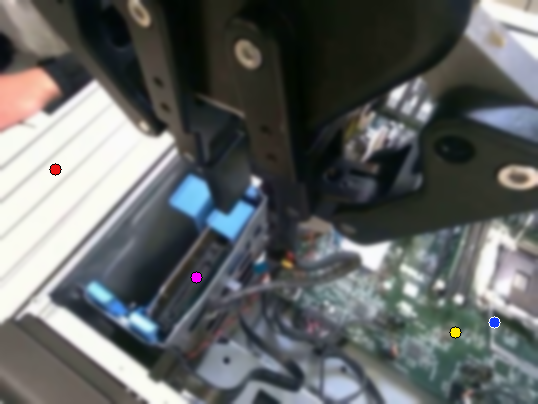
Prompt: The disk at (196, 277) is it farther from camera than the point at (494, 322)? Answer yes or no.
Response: no

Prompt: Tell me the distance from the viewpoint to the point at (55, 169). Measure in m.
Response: 0.404 m

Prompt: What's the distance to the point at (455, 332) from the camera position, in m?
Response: 0.320 m

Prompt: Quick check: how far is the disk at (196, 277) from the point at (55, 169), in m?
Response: 0.310 m

